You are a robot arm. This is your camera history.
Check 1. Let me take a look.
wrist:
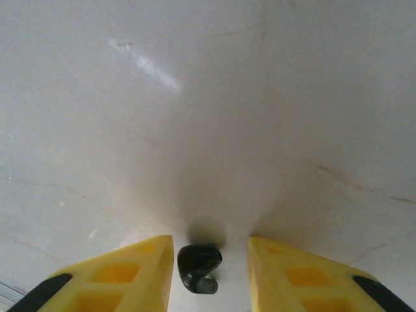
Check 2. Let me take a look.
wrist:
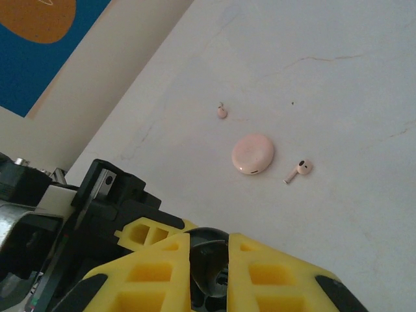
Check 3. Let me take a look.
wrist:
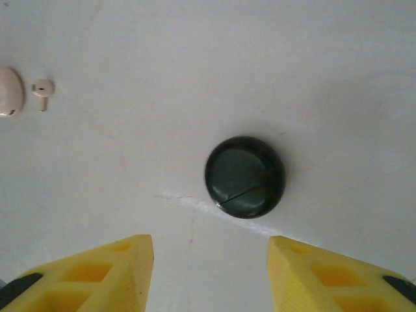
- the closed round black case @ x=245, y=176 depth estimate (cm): 14
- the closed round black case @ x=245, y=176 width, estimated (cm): 5
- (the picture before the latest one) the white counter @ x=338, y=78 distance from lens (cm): 28
